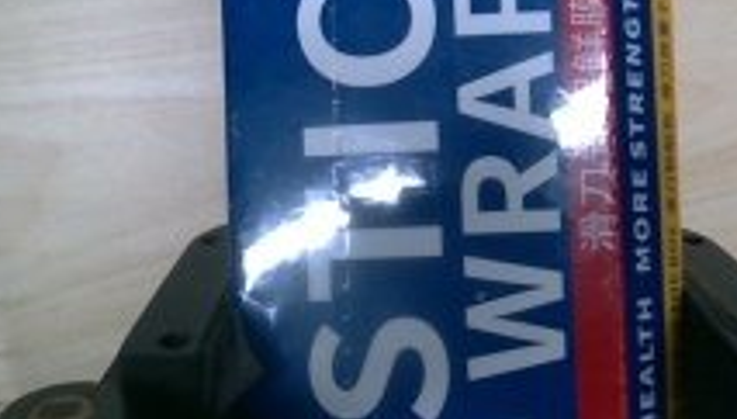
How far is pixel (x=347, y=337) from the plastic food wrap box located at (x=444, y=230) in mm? They're about 15 millimetres apart.
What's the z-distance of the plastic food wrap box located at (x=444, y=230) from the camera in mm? I'd estimate 80 millimetres.
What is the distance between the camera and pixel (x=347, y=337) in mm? Pixel (x=347, y=337) sits about 80 millimetres away.
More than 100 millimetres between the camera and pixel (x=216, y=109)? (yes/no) yes
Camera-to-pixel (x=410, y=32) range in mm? About 81 millimetres from the camera.
